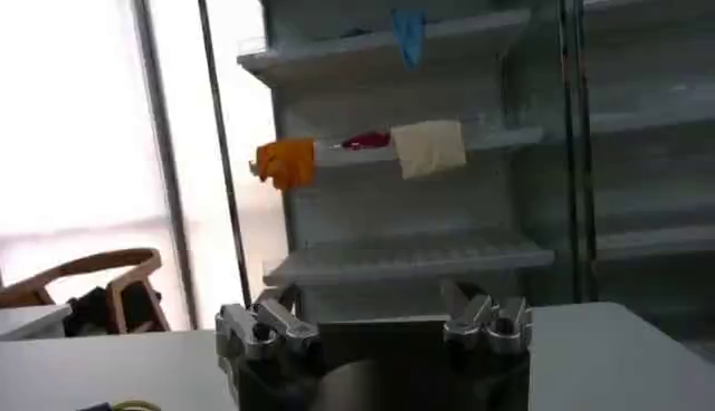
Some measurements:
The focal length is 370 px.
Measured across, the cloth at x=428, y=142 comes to 7.6 inches.
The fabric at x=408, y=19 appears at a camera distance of 42.9 inches.
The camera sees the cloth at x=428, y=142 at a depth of 43.3 inches.
